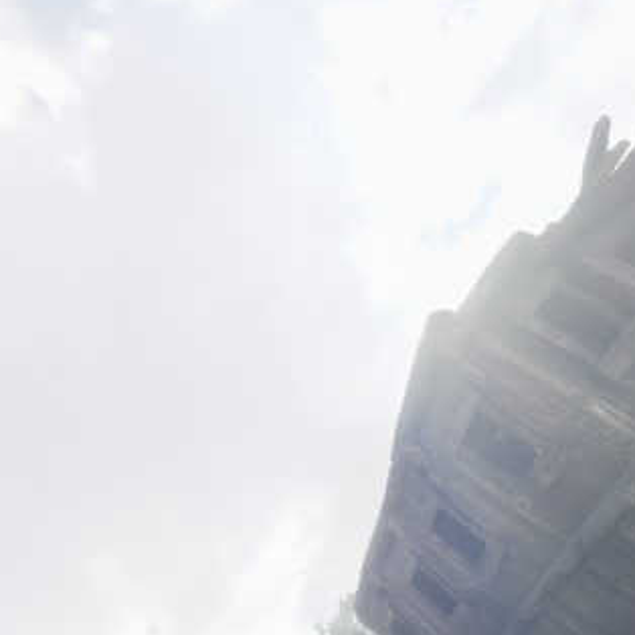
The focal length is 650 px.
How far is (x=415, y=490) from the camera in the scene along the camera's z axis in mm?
10052

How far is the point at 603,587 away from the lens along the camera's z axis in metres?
7.88

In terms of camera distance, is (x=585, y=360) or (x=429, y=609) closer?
(x=585, y=360)

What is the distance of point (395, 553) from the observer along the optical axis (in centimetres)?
1158

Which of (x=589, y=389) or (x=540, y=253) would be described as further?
(x=540, y=253)

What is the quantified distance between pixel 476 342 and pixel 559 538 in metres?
2.89

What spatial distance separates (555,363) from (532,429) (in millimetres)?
819

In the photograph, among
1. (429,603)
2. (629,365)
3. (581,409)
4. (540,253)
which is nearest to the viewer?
(581,409)

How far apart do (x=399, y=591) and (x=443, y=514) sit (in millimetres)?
2877

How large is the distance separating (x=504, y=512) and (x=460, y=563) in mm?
1931

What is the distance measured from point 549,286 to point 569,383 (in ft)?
5.54

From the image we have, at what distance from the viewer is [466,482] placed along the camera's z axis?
8998 millimetres

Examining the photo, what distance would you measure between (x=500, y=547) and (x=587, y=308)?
11.6 feet

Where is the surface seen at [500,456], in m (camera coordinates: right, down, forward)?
(2.45, 1.89, 8.46)

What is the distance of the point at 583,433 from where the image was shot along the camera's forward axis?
716cm

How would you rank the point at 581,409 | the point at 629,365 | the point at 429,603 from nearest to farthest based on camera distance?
the point at 581,409 < the point at 629,365 < the point at 429,603

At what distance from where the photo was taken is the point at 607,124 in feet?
30.3

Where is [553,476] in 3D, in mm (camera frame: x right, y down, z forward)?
(2861, 1958, 7631)

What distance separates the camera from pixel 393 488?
10333 mm

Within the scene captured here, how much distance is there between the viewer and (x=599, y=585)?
311 inches

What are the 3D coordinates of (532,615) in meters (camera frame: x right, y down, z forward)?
(3.25, 4.48, 9.04)

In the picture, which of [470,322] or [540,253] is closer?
[470,322]

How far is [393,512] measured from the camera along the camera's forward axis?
10.7 metres
